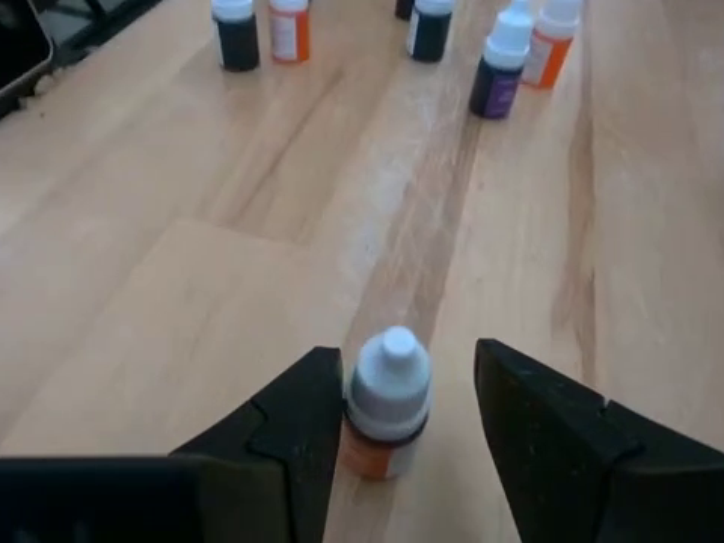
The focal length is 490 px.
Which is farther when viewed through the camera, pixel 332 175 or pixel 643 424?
pixel 332 175

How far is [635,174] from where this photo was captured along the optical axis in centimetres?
19.9

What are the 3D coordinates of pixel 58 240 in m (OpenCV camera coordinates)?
(-0.099, -0.010, 0.158)

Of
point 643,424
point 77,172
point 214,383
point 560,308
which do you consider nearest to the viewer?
point 643,424

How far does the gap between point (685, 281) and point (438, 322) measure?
0.292ft

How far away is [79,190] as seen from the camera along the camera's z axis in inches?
6.79

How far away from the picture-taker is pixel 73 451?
0.118m

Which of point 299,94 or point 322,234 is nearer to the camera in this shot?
point 322,234

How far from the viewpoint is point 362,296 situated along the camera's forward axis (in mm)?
152

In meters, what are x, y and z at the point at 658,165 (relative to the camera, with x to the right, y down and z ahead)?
(0.124, -0.045, 0.204)

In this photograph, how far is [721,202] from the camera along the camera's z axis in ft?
0.626

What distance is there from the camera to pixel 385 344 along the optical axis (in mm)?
89

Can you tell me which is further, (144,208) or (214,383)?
(144,208)

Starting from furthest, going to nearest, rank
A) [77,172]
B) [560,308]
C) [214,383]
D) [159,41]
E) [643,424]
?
[159,41], [77,172], [560,308], [214,383], [643,424]

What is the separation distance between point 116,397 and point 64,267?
0.051 meters

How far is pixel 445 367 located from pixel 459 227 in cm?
5.6

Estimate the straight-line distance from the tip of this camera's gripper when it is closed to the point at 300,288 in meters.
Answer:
0.055

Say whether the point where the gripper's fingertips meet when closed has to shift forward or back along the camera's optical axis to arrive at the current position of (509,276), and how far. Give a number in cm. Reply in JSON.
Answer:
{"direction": "forward", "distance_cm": 5.2}

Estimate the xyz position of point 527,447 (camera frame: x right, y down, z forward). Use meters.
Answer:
(0.027, 0.028, 0.079)

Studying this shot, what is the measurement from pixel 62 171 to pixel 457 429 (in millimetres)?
164

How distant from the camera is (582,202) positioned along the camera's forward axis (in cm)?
18.6

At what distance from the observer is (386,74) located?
23.4cm

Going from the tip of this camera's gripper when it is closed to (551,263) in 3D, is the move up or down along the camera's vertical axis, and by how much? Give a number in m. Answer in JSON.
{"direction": "up", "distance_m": 0.022}

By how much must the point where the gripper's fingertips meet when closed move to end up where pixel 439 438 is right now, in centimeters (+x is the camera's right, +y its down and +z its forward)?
(0.9, 2.4, 1.7)

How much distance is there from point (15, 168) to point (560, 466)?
201 mm

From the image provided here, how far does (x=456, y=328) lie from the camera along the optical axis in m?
0.147

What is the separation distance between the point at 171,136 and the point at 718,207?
0.218 meters
